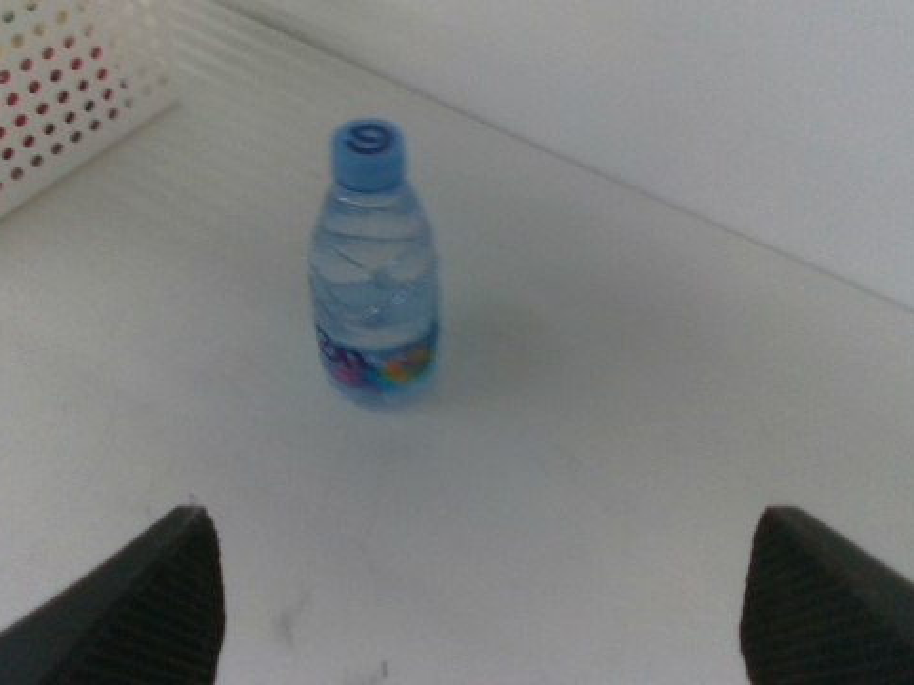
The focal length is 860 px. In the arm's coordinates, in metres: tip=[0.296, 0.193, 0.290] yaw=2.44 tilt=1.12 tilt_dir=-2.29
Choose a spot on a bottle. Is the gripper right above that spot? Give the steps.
Bottle: pixel (372, 238)
Spot straight below the gripper: below the picture
Error right in the picture ≈ -0.032 m
Error up in the picture ≈ 0.236 m
Picture right, in the arm's axes = (cos(yaw), sin(yaw)) = (cos(2.44), sin(2.44)) = (-0.764, 0.645)
Picture up, in the arm's axes = (-sin(yaw), cos(yaw)) = (-0.645, -0.764)
Move = error right * picture right + error up * picture up = -0.032 * (-0.764, 0.645) + 0.236 * (-0.645, -0.764) = (-0.128, -0.201) m
Goal = tip + move = (0.296, 0.193) + (-0.128, -0.201) = (0.168, -0.008) m
Distance to move = sqrt((-0.128)^2 + (-0.201)^2) = 0.238 m
Lined up (within 0.02 m)? 0.238 >= 0.02, so no
